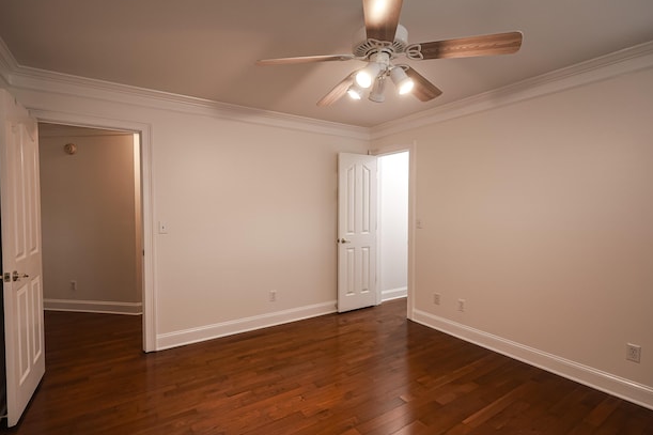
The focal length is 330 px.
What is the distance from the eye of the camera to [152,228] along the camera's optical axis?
3.10 metres

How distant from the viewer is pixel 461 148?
11.2 ft

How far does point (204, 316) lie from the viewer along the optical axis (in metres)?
3.40

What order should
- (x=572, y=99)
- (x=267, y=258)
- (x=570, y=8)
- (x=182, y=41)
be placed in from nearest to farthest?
1. (x=570, y=8)
2. (x=182, y=41)
3. (x=572, y=99)
4. (x=267, y=258)

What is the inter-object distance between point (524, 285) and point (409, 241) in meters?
1.32

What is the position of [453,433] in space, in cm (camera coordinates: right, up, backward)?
(77, -131, -199)

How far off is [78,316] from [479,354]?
4672 mm

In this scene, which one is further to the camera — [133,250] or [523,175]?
[133,250]

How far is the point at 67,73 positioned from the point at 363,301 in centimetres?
388

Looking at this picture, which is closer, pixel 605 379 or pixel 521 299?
pixel 605 379

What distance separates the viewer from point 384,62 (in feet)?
5.88

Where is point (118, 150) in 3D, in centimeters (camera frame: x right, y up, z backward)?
(-272, 88, -429)

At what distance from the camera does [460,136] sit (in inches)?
135

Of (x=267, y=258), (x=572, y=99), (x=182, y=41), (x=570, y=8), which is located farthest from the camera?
(x=267, y=258)

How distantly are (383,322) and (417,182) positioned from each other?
1.71 metres

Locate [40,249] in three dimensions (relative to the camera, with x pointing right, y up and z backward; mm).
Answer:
(-2249, -251, -2573)

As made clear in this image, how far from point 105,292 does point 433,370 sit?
163 inches

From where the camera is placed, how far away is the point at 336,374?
2.68 meters

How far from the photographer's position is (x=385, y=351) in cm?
313

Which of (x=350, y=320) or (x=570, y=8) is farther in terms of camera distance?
(x=350, y=320)

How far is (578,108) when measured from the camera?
2.59m

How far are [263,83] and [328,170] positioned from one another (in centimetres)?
159

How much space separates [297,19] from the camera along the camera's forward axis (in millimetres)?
1880
